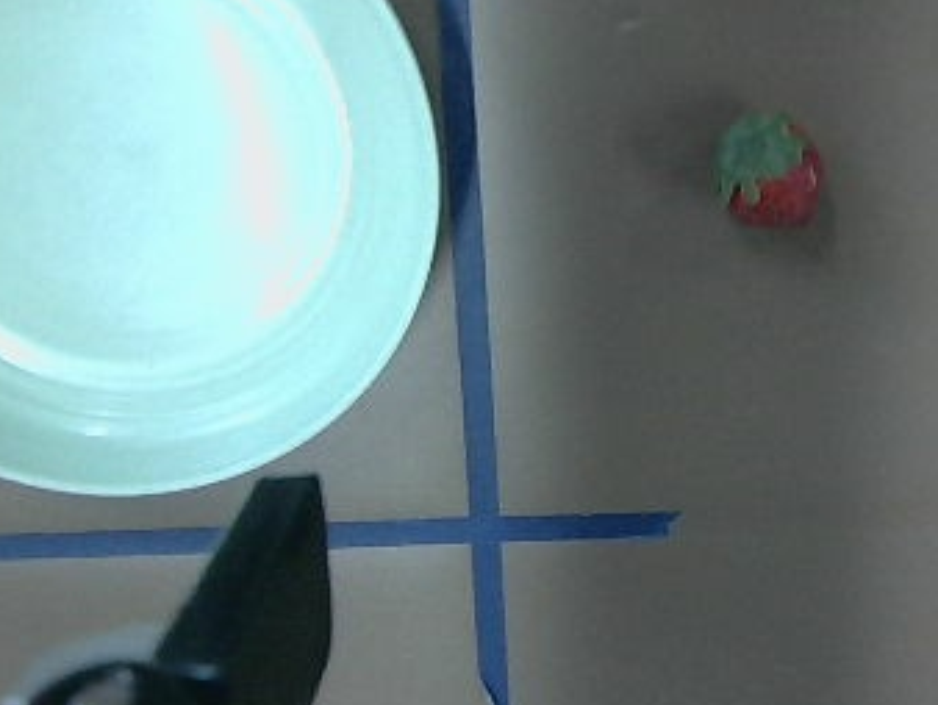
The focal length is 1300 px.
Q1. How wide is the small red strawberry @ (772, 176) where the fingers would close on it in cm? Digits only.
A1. 3.0

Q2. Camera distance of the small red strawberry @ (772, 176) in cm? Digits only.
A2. 37.0

